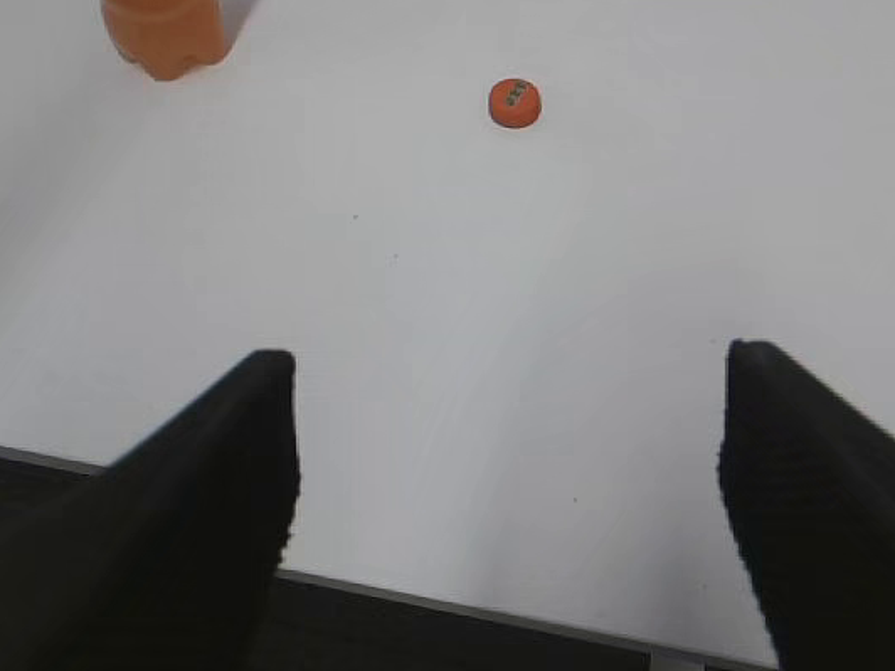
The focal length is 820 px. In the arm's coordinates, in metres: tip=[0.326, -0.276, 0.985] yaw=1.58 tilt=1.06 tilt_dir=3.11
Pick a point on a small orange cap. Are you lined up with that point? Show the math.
Small orange cap: at (513, 98)
Spot straight below the gripper: (473, 667)
Gap right in the image ≈ 0.019 m
Gap up in the image ≈ 0.277 m
Image right, in the arm's axes = (cos(yaw), sin(yaw)) = (cos(1.58), sin(1.58)) = (-0.009, 1.000)
Image up, in the arm's axes = (-sin(yaw), cos(yaw)) = (-1.000, -0.009)
Move = gap right * image right + gap up * image up = 0.019 * (-0.009, 1.000) + 0.277 * (-1.000, -0.009) = (-0.277, 0.017) m
Target = tip + move = (0.326, -0.276) + (-0.277, 0.017) = (0.049, -0.259) m
Length of the move = sqrt((-0.277)^2 + 0.017^2) = 0.278 m
Lined up (within 0.02 m)? 0.278 >= 0.02, so no
